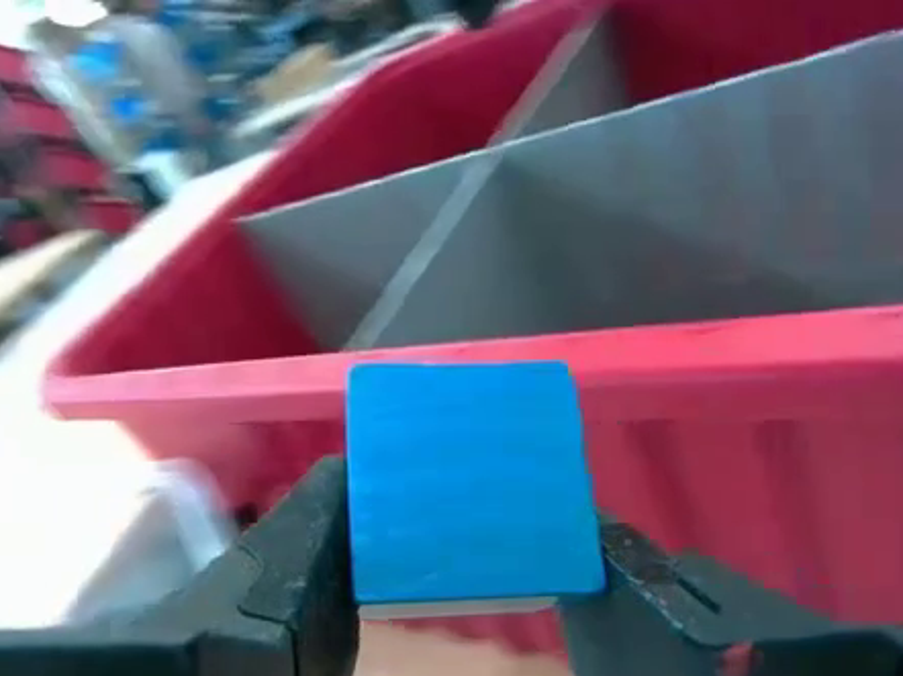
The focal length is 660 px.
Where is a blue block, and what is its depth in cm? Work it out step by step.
Pixel: (474, 521)
Endpoints: (350, 487), (586, 473)
Apparent size = sqrt((586 - 350)^2 + (487 - 473)^2) = 236 px
True size: about 2.9 cm
Depth = focal length * true size / apparent size = 660 * 2.9 / 236 = 8.1 cm
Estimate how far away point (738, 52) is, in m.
0.450
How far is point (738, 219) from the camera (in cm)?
29.5
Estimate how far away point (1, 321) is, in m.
1.569
